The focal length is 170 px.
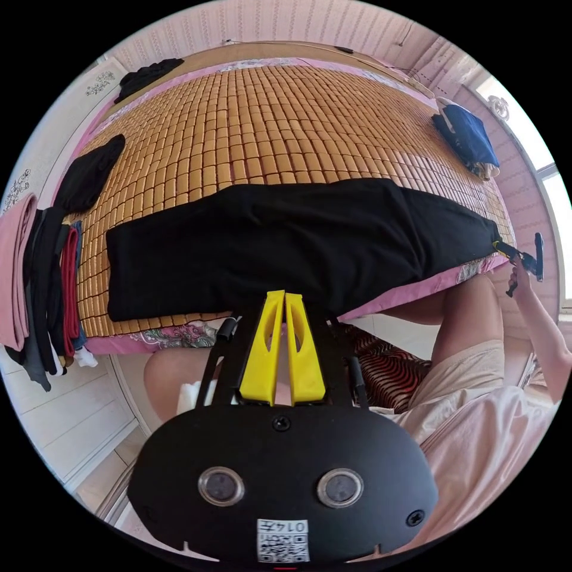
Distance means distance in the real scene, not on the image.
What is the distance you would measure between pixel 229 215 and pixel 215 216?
0.073ft

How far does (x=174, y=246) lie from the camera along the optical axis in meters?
0.23

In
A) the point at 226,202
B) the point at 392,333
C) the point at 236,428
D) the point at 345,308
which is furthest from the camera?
the point at 392,333

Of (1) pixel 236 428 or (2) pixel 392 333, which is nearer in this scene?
(1) pixel 236 428

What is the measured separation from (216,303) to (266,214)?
15.3 centimetres

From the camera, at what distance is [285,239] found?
247mm

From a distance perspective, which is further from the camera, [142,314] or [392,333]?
[392,333]

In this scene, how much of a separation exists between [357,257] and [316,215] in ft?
0.31

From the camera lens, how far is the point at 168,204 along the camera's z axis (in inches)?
9.57

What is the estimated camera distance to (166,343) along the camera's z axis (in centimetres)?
27.6

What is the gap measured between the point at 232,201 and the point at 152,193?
20.7 centimetres

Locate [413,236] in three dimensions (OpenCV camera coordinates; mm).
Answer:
(249, -111, 266)

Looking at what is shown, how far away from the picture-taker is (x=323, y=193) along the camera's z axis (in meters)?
0.25

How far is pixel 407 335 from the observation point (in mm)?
1021

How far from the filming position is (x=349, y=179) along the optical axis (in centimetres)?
26.4

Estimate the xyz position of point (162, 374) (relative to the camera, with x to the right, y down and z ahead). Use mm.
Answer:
(-217, 143, 224)

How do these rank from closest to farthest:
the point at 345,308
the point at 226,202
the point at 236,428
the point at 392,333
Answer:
1. the point at 236,428
2. the point at 226,202
3. the point at 345,308
4. the point at 392,333

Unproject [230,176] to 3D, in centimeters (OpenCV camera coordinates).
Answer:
(-10.5, -21.2, 25.5)

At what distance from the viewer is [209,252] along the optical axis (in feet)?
0.77

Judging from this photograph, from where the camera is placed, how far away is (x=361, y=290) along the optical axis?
269 mm

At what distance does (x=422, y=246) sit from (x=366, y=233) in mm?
148

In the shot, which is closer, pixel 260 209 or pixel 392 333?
pixel 260 209

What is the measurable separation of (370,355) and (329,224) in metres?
0.44
